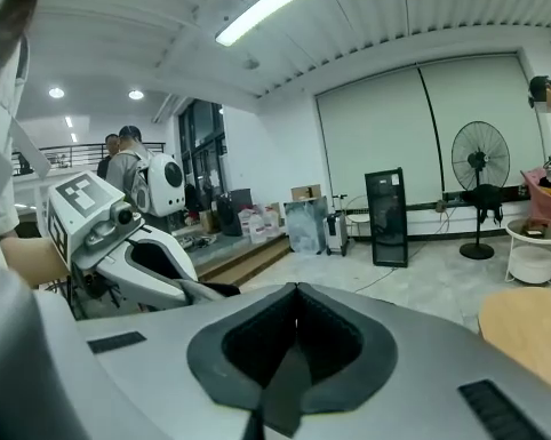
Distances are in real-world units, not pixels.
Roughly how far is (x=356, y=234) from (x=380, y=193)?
1.15 meters

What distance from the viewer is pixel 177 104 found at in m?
5.33

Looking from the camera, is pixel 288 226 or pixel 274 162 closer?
pixel 288 226

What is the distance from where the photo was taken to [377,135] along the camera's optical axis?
2.13 m

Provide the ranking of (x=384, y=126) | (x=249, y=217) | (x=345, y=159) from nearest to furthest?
(x=384, y=126) → (x=345, y=159) → (x=249, y=217)

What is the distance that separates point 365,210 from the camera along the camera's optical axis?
2.56 meters

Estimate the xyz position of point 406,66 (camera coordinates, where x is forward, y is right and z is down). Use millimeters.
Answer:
(1491, 1869, -2221)

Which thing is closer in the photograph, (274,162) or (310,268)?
(310,268)

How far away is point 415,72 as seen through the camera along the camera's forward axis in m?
1.46

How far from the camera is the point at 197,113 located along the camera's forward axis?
5.24m

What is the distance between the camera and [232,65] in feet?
6.20

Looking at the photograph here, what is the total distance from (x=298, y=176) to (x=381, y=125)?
1.61 m

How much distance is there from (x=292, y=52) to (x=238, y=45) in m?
0.76

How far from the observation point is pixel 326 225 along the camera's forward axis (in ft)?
7.36

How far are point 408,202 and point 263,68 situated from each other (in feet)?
10.04

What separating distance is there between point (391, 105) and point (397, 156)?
78.4 cm

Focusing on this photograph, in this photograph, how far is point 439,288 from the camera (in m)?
1.07

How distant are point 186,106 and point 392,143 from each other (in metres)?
7.07

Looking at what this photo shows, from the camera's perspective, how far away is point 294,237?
2.67 m

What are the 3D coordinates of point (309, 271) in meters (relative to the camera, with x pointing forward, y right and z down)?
(2.046, 0.400, 0.631)

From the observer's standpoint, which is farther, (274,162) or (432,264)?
(274,162)

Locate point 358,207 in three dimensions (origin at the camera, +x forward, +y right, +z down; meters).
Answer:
(2.622, 1.359, -0.190)

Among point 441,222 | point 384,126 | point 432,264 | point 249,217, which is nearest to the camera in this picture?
point 432,264
